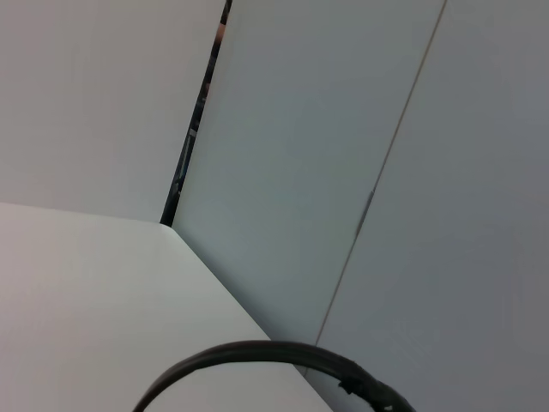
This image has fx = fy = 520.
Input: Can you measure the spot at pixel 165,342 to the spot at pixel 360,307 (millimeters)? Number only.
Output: 197
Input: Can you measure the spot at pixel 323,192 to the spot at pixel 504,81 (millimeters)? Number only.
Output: 222
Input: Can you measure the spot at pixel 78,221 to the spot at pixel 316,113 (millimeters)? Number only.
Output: 383
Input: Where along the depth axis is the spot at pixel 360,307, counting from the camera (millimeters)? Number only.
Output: 518
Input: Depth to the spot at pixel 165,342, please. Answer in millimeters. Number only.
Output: 520
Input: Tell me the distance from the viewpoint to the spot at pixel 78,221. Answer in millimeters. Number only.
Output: 746
